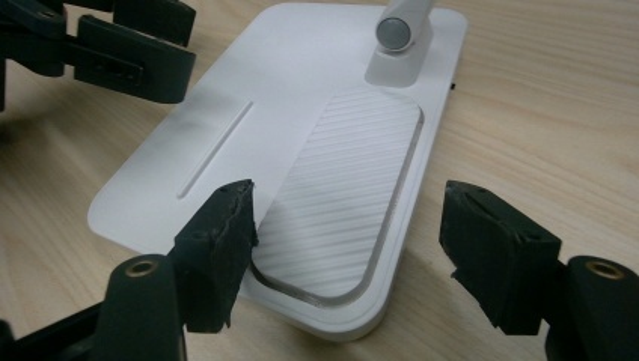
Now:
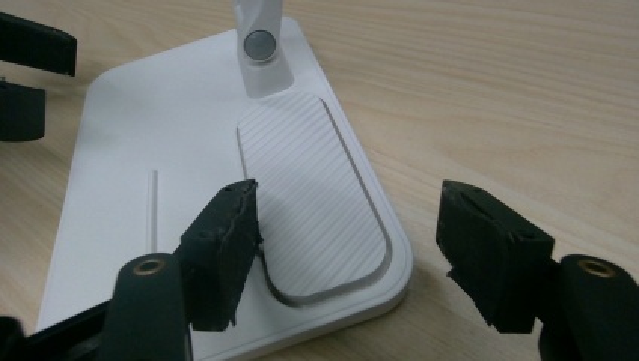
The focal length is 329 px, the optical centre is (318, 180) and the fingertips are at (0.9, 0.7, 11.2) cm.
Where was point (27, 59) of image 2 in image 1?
[149, 27]
